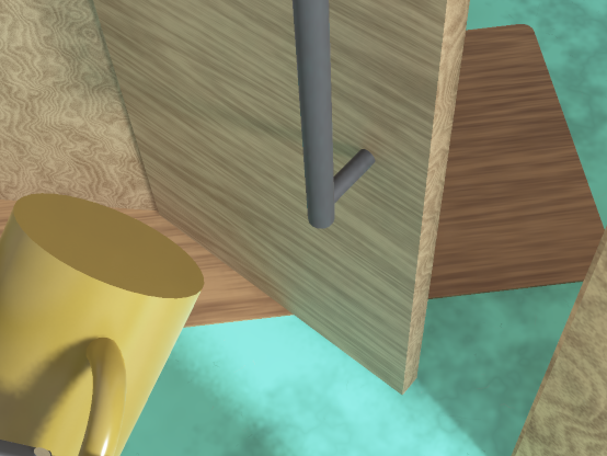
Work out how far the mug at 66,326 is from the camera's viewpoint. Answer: 28 cm
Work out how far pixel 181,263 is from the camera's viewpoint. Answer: 32 cm
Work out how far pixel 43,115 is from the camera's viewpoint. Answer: 54 cm
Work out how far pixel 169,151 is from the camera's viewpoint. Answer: 52 cm
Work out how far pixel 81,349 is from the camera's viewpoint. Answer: 28 cm
